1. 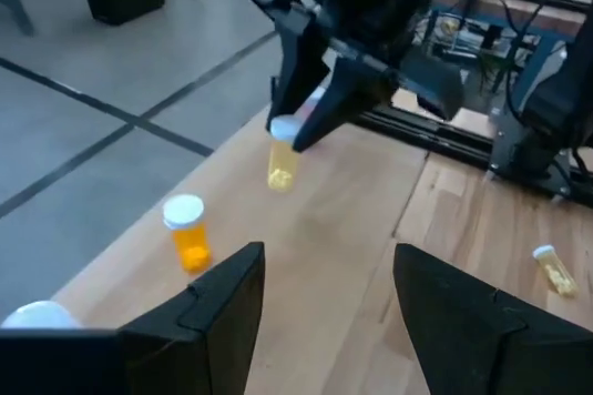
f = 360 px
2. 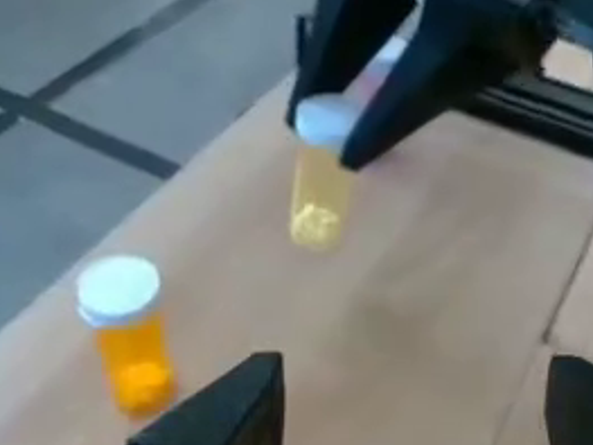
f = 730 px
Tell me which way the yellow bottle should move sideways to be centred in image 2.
Right
